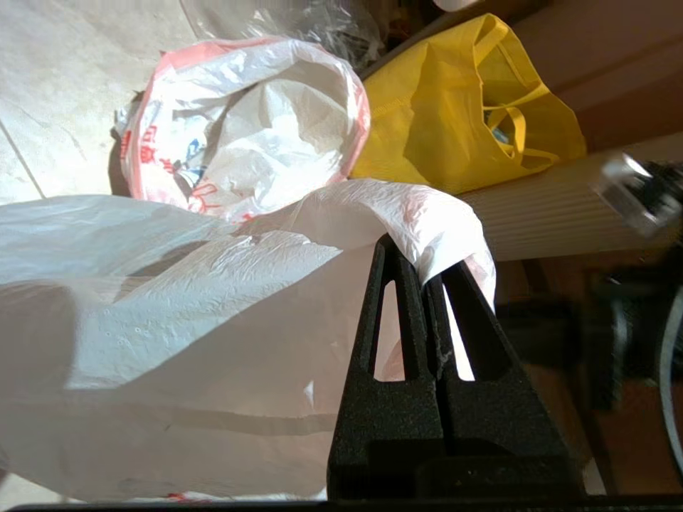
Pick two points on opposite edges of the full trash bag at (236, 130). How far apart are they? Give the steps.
Actual span ~ 31.8 cm
Edges: (121, 138), (369, 122)
Span in the image = sqrt((369 - 121)**2 + (138 - 122)**2) = 249 px
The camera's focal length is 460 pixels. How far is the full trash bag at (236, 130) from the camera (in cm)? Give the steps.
Depth = focal length * actual span / span in the image = 460 * 31.8 / 249 = 58.7 cm
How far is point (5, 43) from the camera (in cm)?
62.1
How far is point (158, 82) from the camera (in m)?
0.532
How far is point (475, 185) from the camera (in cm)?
75.1
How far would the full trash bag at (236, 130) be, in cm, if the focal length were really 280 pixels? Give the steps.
Depth = focal length * actual span / span in the image = 280 * 31.8 / 249 = 35.8 cm
